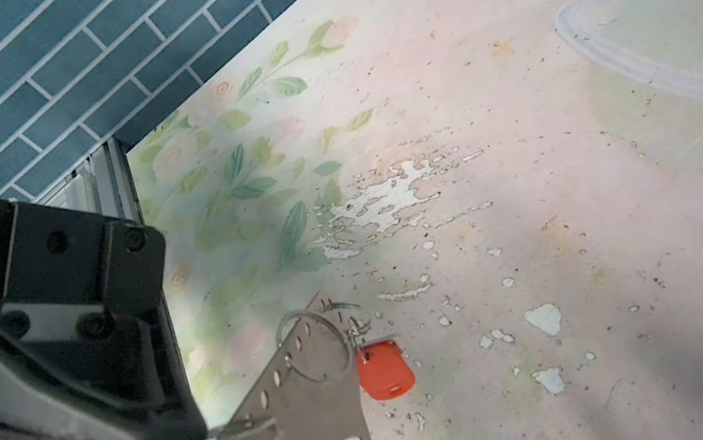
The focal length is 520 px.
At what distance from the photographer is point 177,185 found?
56.5cm

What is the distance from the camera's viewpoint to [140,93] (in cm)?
67.3

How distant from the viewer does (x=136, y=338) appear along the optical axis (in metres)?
0.15

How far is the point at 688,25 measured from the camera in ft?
1.29

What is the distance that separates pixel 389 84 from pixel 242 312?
24.1cm

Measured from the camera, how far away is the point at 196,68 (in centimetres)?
69.3

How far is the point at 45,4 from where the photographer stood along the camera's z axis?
0.56 m

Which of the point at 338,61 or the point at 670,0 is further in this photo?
the point at 338,61

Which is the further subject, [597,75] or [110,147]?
[110,147]

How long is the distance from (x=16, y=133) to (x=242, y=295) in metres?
0.41

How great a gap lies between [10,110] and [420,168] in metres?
0.52

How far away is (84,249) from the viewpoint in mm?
152

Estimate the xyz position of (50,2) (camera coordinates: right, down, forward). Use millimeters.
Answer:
(-348, -233, 559)

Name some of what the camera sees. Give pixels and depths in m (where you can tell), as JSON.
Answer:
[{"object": "small ring", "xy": [236, 438]}, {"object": "bench", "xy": [665, 291], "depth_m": 0.316}]

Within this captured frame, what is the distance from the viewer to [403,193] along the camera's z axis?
16.77 inches

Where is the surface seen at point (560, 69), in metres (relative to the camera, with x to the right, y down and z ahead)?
(0.159, -0.109, 0.421)

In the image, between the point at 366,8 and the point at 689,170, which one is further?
the point at 366,8

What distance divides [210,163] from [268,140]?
75 mm
